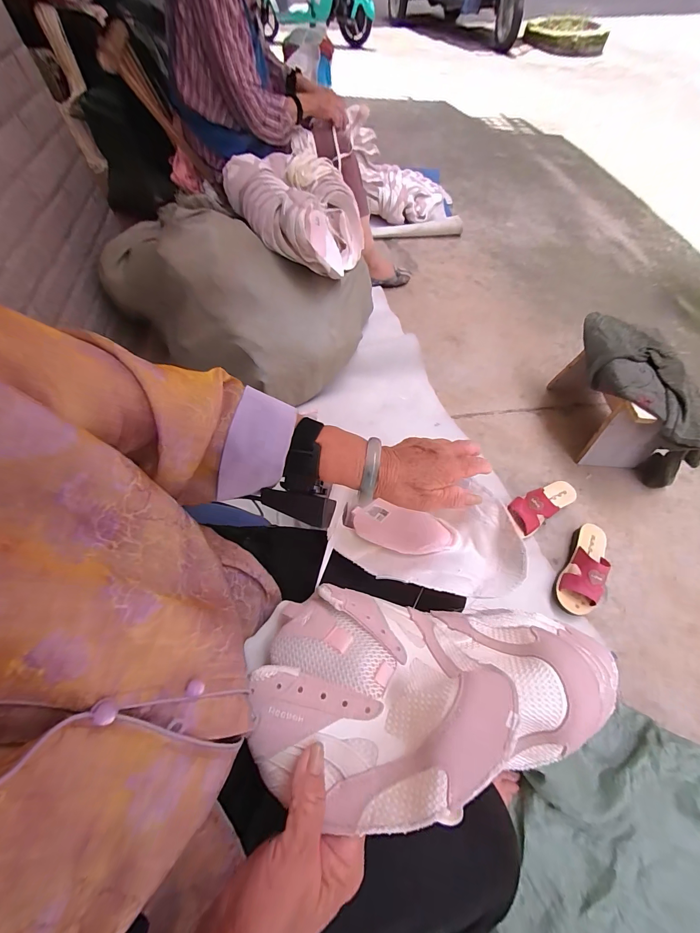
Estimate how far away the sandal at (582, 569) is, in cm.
78.3
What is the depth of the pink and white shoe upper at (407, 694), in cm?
26.3
